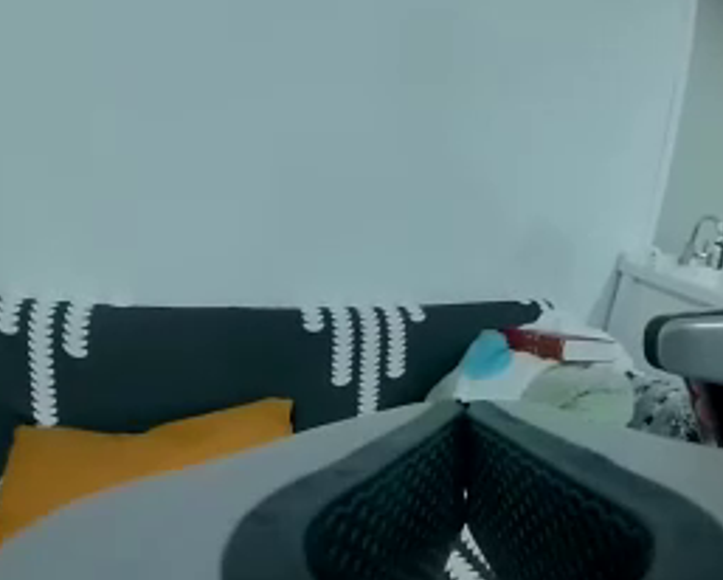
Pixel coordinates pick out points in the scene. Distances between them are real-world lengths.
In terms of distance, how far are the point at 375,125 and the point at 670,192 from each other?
165.4cm

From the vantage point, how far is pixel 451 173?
0.959 m

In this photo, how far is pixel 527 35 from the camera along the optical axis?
0.891 m

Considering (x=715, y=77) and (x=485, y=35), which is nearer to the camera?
(x=485, y=35)

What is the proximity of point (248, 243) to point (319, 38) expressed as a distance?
0.425 meters

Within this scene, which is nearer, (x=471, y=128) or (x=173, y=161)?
(x=173, y=161)

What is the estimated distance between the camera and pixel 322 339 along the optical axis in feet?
2.975

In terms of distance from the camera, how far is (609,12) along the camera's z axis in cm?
95.7

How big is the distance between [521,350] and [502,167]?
466 mm

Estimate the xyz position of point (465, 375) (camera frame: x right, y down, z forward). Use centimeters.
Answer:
(22.8, 19.9, 94.8)

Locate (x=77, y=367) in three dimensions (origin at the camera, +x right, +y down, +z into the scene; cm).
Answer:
(-49.8, 14.9, 71.9)

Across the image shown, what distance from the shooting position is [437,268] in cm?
104.2

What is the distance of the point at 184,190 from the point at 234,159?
0.356 feet

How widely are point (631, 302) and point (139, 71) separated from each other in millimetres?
1584

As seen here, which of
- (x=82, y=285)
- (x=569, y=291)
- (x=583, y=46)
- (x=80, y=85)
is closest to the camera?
(x=80, y=85)

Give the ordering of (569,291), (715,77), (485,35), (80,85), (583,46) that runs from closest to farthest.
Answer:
(80,85) < (485,35) < (583,46) < (569,291) < (715,77)

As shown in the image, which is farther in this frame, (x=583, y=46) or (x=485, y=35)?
(x=583, y=46)

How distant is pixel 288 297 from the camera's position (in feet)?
3.008

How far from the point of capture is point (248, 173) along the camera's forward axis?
31.24 inches

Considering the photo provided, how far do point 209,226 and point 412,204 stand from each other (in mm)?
435

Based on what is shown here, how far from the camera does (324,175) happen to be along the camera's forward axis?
0.850m

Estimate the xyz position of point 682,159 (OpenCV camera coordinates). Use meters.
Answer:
(1.541, -0.587, 1.607)

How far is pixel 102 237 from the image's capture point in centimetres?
73.7
